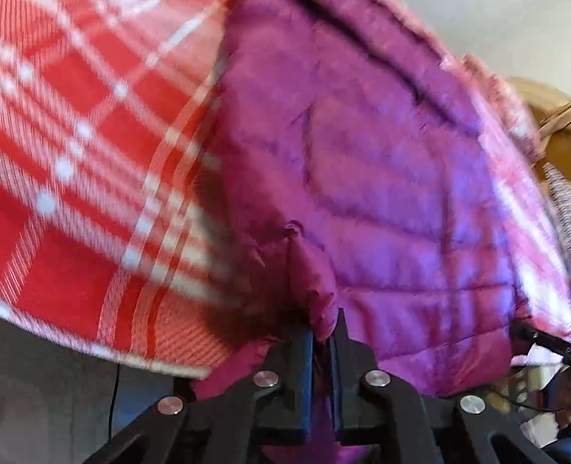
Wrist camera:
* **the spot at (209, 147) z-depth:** 15.1 cm
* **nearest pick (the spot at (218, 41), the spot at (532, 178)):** the spot at (218, 41)
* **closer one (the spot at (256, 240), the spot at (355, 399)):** the spot at (355, 399)
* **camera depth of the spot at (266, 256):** 12.4 cm
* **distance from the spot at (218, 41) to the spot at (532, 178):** 151.1 cm
